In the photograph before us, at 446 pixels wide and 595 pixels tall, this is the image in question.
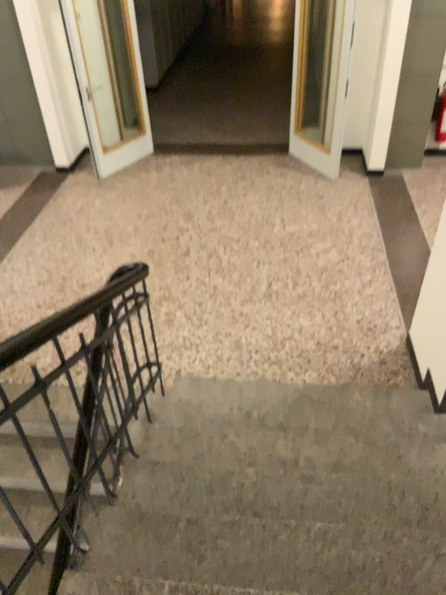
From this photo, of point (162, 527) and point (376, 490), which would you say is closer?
point (162, 527)

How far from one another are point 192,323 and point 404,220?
8.20 ft

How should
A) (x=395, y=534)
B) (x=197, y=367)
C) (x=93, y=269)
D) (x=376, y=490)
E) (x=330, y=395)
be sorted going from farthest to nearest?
(x=93, y=269) → (x=197, y=367) → (x=330, y=395) → (x=376, y=490) → (x=395, y=534)

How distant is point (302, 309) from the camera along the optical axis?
13.0 feet

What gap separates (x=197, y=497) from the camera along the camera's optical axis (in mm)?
2061

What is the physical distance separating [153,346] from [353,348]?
1.68 metres

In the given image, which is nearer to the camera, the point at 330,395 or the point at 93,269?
the point at 330,395

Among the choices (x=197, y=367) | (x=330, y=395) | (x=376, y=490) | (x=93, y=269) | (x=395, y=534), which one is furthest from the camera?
(x=93, y=269)

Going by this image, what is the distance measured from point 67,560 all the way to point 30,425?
67.6 inches

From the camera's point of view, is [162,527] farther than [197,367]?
No

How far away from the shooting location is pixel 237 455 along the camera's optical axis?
2393 mm

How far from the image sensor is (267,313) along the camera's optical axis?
395 cm

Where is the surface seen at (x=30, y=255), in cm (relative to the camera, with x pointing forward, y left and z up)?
(468, 179, 33)

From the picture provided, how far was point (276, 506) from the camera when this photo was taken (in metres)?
2.00

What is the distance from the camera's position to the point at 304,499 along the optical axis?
6.70 feet

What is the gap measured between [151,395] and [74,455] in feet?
2.53

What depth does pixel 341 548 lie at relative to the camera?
176cm

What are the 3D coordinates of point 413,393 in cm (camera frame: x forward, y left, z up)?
(304, -116, -62)

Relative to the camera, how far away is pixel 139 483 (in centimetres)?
217

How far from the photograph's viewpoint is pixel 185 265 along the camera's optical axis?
4504 millimetres

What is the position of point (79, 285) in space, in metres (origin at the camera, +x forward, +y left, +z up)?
(4.31, 1.23, 0.05)

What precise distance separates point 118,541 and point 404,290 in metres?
3.07

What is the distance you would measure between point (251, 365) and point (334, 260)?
4.88 feet
